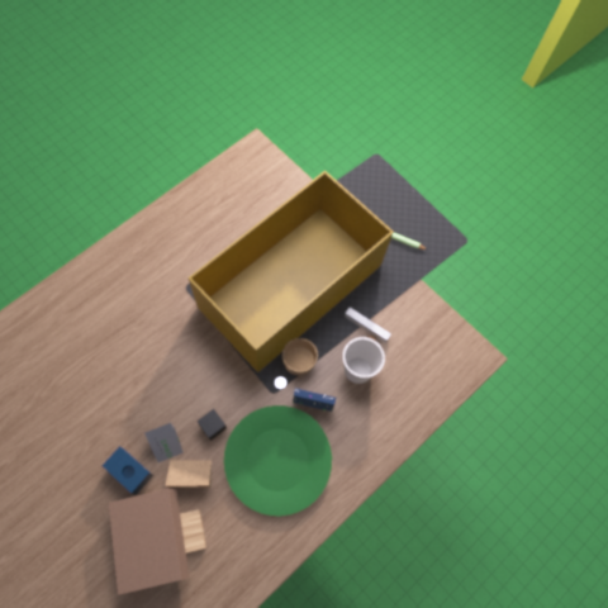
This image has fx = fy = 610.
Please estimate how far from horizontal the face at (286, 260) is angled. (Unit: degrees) 0
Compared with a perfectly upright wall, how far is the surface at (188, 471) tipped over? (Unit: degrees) 52
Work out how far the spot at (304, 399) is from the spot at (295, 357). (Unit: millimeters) 106
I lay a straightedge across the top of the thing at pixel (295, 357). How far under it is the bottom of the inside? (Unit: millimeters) 33
